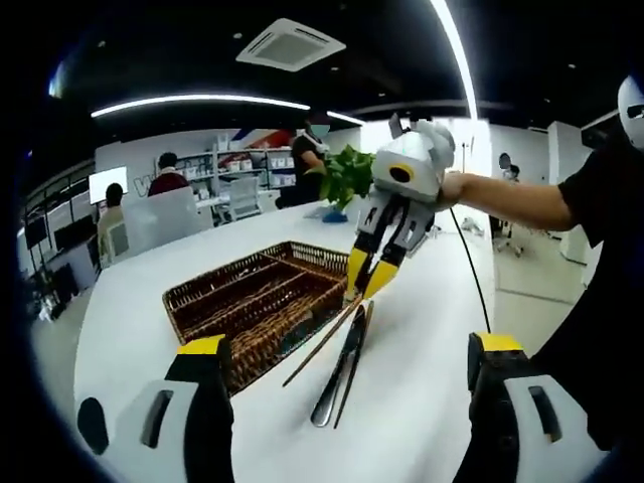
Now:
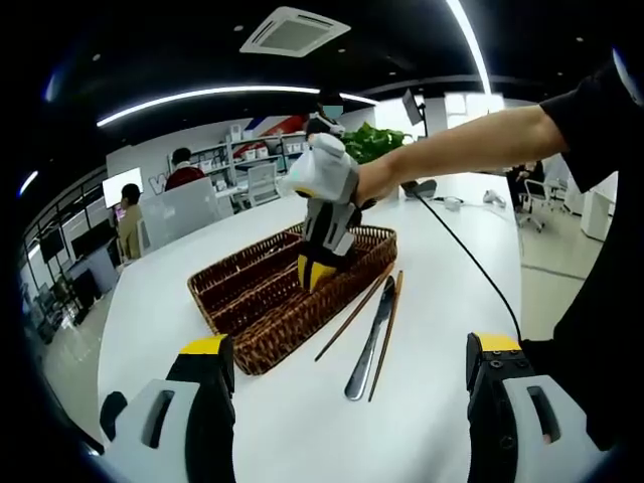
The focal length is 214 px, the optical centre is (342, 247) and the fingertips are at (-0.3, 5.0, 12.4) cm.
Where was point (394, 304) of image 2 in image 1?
[363, 333]
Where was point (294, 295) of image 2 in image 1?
[265, 319]
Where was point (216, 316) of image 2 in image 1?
[189, 336]
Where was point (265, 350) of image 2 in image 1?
[234, 373]
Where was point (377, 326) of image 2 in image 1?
[345, 355]
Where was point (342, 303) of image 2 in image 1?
[311, 332]
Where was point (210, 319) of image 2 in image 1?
[183, 339]
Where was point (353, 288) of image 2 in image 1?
[322, 317]
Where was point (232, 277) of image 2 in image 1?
[206, 296]
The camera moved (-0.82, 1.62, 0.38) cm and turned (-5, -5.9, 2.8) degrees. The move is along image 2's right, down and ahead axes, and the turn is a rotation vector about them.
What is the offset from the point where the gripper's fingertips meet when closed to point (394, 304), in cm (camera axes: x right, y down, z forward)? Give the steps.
Same point in image 1: (363, 333)
Lens distortion: small
With the camera's turn undone = (363, 333) rotated by (5, 5.9, -2.8) degrees = (388, 312)
Parallax in y = 312 - 304 = 8 px, too small to triangulate
Depth by eye ≈ 28.7 cm
Right of the camera ≈ 7.4 cm
Down from the camera ≈ 8.0 cm
From the fingertips = (right, down, depth) - fingertips = (7.4, 8.0, 28.7) - (-0.3, 5.0, 12.4) = (7.7, 3.0, 16.3) cm
Between the fingers? no
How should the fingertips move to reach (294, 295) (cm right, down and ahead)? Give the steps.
Same point in image 1: (265, 319)
Lens distortion: small
With the camera's turn undone = (265, 319) rotated by (5, 5.9, -2.8) degrees = (294, 300)
Parallax in y = 300 - 295 = 5 px, too small to triangulate
Depth by eye ≈ 32.6 cm
Right of the camera ≈ -7.6 cm
Down from the camera ≈ 7.5 cm
From the fingertips = (right, down, depth) - fingertips = (-7.6, 7.5, 32.6) - (-0.3, 5.0, 12.4) = (-7.3, 2.5, 20.2) cm
Between the fingers? no
